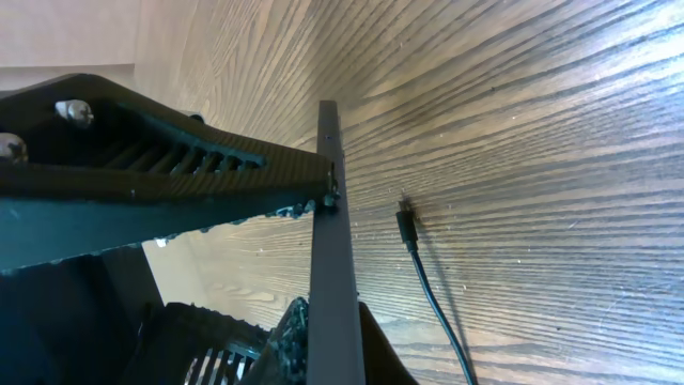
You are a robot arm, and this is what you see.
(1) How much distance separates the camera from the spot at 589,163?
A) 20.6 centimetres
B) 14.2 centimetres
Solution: B
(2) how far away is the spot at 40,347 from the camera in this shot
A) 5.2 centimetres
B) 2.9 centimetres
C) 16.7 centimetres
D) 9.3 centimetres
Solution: D
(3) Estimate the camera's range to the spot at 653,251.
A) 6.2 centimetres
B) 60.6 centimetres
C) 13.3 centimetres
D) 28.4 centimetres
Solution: C
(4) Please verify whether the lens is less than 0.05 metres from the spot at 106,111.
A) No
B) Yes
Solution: A
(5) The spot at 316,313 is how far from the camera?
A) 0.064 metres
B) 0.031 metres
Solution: A
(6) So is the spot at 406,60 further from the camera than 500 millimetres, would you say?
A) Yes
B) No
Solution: B
